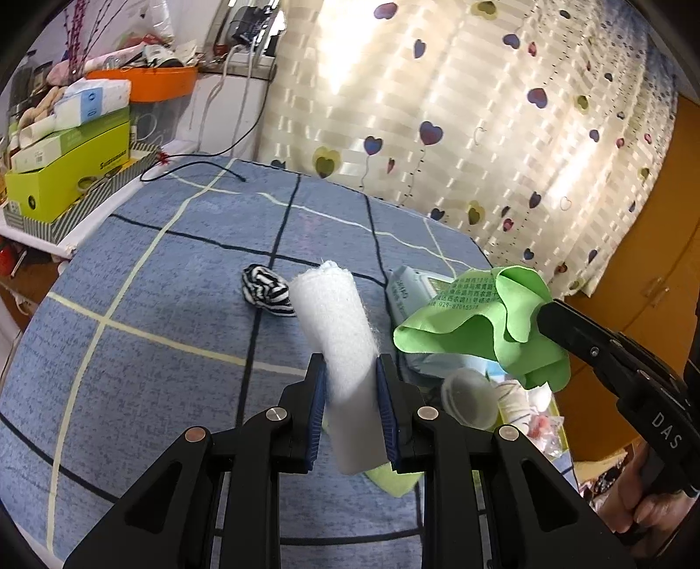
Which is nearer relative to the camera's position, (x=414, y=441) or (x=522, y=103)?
(x=414, y=441)

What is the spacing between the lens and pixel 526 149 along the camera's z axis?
1.792ft

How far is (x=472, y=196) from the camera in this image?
0.707 meters

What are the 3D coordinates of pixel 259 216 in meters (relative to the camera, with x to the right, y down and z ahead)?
(-0.140, -0.122, 0.397)

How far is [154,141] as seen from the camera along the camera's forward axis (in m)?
0.441

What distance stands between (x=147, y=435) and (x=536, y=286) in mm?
290

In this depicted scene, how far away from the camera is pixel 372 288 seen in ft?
1.224

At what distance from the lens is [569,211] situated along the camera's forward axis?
0.683 metres

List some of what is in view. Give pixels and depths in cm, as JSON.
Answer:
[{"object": "white roll", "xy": [339, 333], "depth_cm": 11.8}]

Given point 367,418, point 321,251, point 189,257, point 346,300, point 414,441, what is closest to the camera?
point 414,441

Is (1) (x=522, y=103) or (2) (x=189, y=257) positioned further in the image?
(1) (x=522, y=103)

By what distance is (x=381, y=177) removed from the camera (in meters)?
0.632

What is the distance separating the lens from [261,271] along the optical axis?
28.6 cm

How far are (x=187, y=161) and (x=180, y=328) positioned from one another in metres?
0.418

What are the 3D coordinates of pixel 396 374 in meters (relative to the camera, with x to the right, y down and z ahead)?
(0.019, 0.032, 0.102)

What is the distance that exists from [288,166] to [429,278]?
0.442 meters

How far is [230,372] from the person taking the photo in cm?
21.9

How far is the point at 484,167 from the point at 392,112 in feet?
1.025
